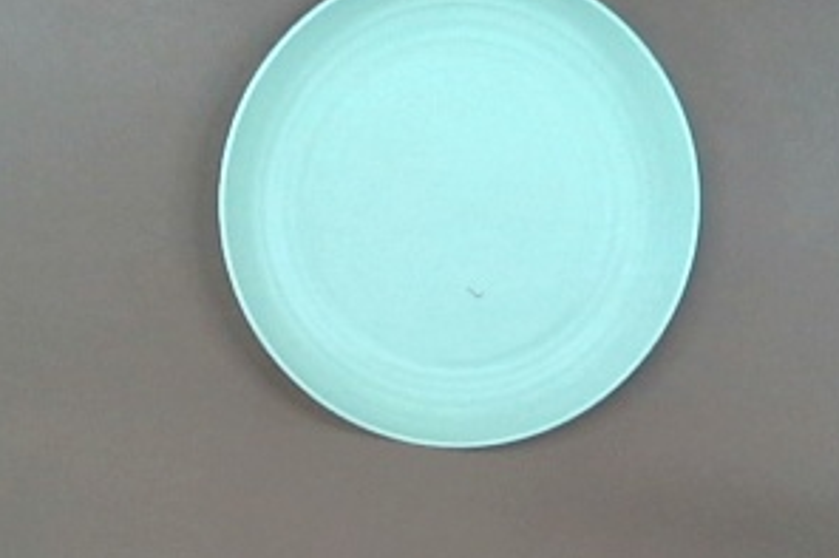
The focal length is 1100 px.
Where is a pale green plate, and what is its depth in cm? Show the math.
Pixel: (457, 202)
Edge pixels: (288, 31), (631, 374)
Apparent size = √((631 - 288)² + (374 - 31)²) = 485 px
True size ≈ 22.9 cm
Depth = focal length · true size / apparent size = 1100 · 22.9 / 485 = 51.9 cm
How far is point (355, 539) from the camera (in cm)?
57.6
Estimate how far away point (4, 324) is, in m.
0.54
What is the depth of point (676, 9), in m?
0.52
